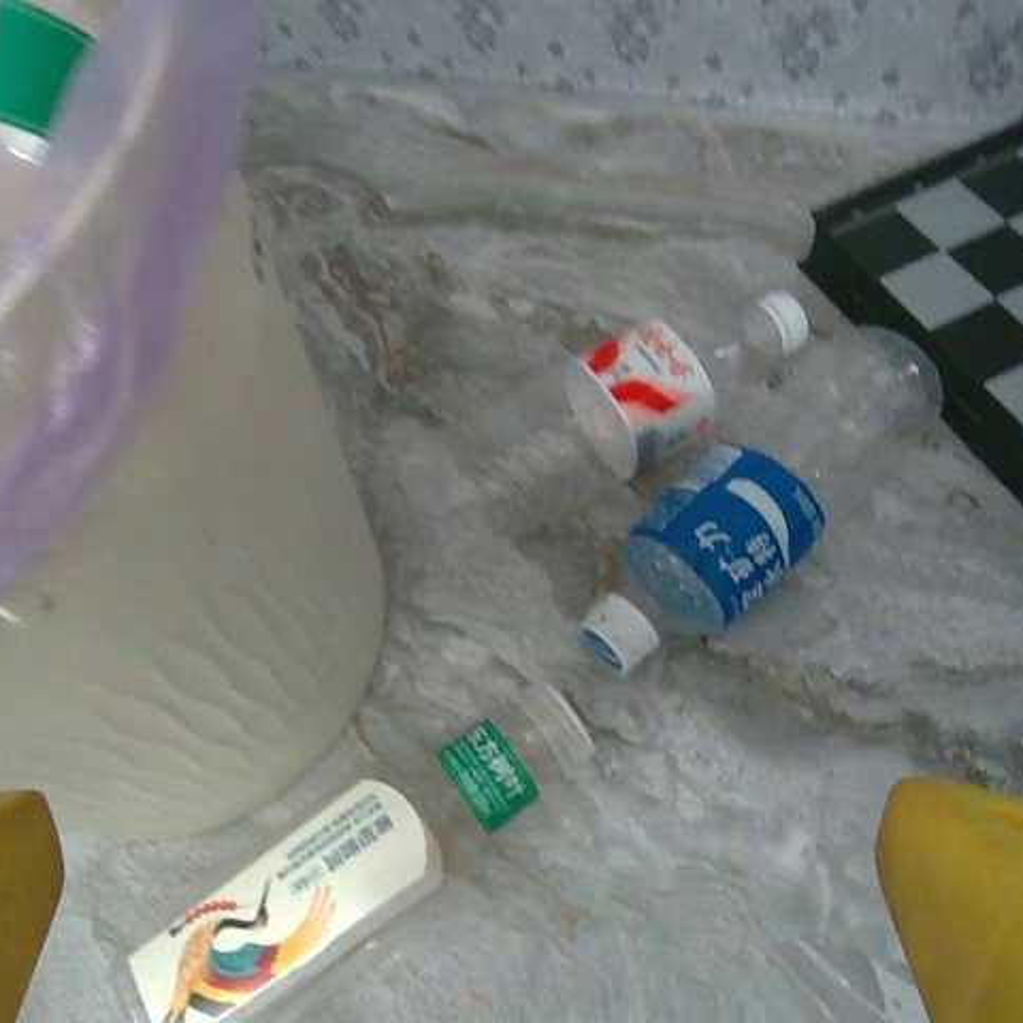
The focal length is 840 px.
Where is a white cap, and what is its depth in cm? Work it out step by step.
Location: (616, 629)
Endpoints: (593, 606), (644, 658)
Size in pixels = √((644 − 593)² + (658 − 606)²) = 73 px
Physical size ≈ 3.1 cm
Depth = focal length × physical size ÷ size in pixels = 840 × 3.1 ÷ 73 = 35.7 cm
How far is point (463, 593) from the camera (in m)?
0.431
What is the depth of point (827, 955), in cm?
33.1
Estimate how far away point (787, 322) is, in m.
0.430
